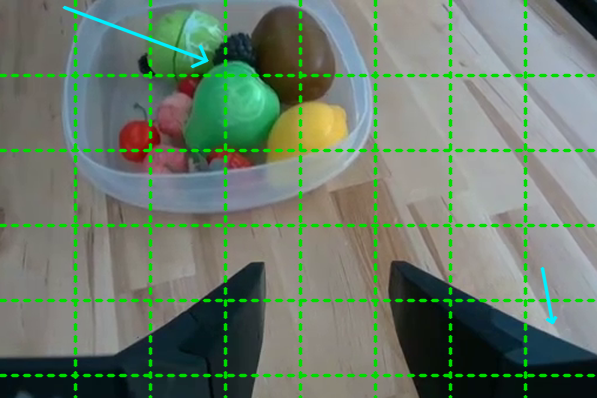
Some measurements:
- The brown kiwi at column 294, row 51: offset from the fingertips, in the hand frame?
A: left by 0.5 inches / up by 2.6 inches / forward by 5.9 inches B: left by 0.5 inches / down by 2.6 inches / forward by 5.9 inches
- A
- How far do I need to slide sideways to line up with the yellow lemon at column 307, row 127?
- left by 0.2 inches
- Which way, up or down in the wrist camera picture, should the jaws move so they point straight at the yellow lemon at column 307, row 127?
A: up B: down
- A
